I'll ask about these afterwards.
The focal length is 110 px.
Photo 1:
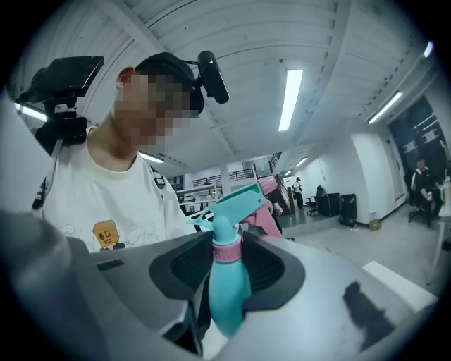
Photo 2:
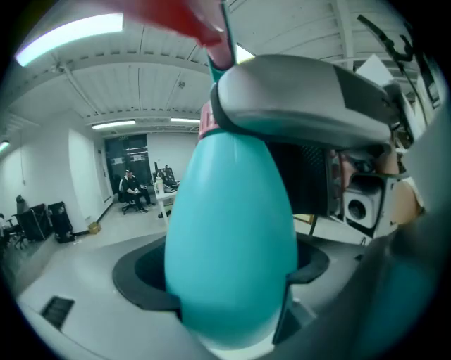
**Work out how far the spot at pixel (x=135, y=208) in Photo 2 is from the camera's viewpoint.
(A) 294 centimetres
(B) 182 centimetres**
A

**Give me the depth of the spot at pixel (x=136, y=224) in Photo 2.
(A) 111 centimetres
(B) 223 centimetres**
B

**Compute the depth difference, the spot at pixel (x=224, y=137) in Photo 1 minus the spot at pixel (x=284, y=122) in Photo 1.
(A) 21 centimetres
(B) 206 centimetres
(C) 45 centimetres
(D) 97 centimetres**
D

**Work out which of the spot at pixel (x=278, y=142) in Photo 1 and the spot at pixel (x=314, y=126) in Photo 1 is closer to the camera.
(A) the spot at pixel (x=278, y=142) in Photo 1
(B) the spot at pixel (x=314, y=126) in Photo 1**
B

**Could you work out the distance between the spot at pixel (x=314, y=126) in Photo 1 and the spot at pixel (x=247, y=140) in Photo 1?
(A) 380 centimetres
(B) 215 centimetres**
B

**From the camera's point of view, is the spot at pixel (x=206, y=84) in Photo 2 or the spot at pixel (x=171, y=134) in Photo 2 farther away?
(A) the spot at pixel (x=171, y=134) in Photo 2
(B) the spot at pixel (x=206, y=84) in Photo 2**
A

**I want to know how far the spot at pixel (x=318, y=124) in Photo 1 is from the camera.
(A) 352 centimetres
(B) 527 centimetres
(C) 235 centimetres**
C

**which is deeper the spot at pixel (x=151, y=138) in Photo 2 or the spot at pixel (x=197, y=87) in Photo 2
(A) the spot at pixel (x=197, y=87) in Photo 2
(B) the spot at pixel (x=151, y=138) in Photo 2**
B

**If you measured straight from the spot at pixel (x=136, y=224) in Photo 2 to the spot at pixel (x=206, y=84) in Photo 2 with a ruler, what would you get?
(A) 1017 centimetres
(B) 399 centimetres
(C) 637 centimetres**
B

